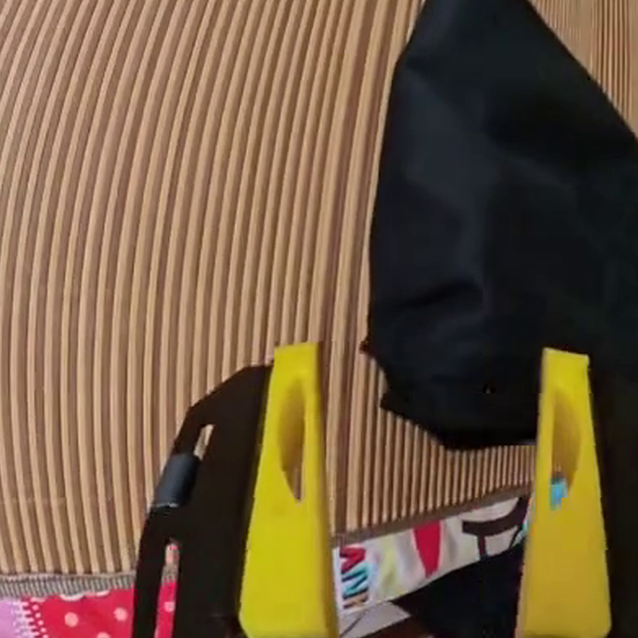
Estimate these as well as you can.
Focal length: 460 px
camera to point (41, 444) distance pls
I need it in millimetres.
200 mm
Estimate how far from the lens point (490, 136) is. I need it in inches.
10.7 in
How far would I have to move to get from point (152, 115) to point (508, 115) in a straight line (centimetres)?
21.5 cm
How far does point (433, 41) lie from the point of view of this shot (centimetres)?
26.8 cm
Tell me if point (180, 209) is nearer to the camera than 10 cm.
No
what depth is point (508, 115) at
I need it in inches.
10.7 in
